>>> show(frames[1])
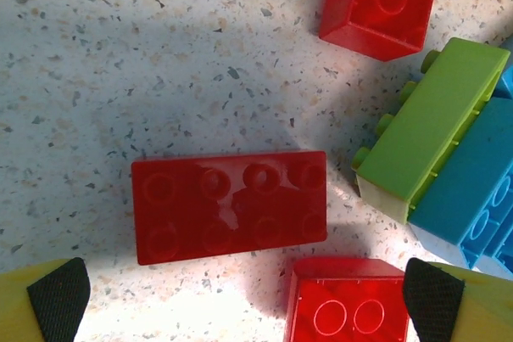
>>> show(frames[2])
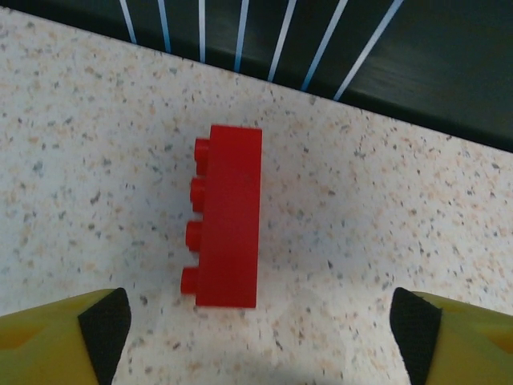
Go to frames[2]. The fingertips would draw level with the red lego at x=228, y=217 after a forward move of 1.1in.
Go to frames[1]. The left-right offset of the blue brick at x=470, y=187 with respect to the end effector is 3.3in right.
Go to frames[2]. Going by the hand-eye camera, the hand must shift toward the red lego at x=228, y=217 up.
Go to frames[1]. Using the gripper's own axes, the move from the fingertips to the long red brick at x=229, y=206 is 0.2in left, 0.5in up and 0.7in forward.
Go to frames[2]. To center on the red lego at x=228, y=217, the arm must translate left.
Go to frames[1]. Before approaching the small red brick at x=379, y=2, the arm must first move 1.8in right and 2.7in up.
